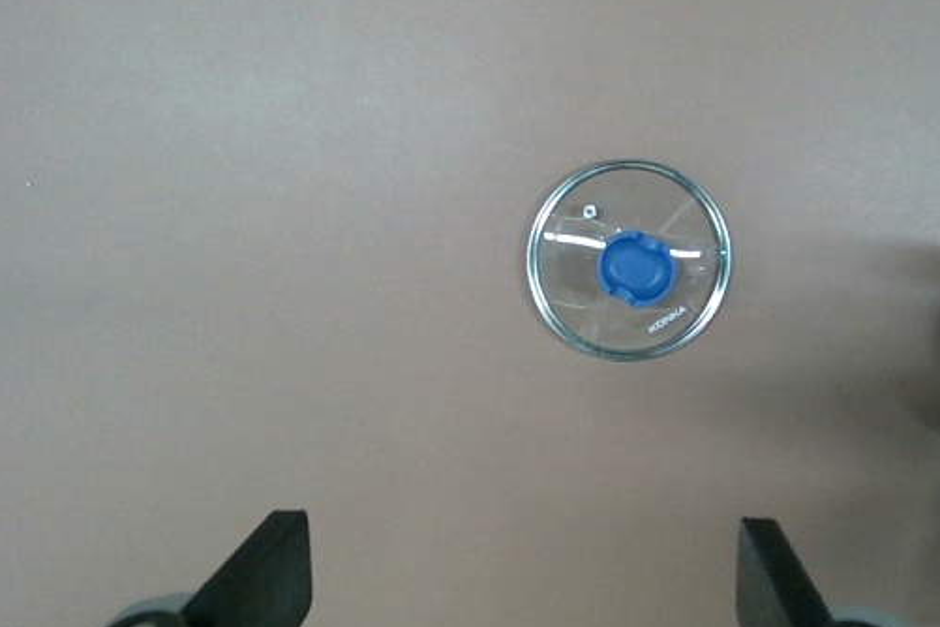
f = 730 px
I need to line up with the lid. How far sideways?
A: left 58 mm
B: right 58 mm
B: right 58 mm
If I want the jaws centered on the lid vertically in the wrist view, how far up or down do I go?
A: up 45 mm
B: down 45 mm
A: up 45 mm
